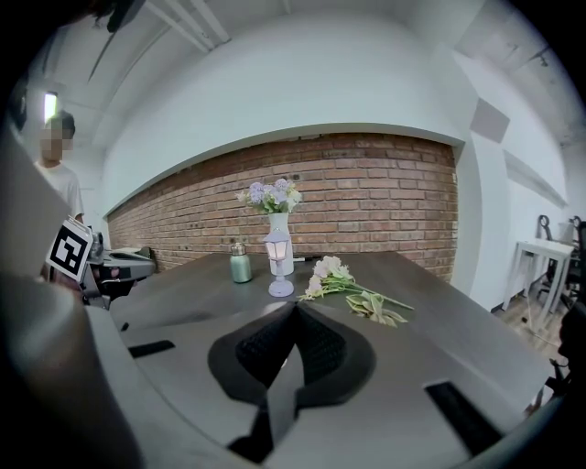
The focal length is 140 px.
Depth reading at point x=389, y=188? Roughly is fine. Depth: 25 in.
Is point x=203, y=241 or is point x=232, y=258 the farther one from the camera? Point x=203, y=241 is the more distant one.
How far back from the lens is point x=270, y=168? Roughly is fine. Looks like 30 in.
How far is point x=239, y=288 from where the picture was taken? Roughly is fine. 16 in or so.
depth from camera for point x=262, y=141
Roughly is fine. Estimated at 27 in.
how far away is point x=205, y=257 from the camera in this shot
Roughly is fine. 31 in from the camera.
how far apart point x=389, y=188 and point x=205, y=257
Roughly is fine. I get 45 in.
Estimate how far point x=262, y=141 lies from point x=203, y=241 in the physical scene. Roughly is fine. About 31 in apart.
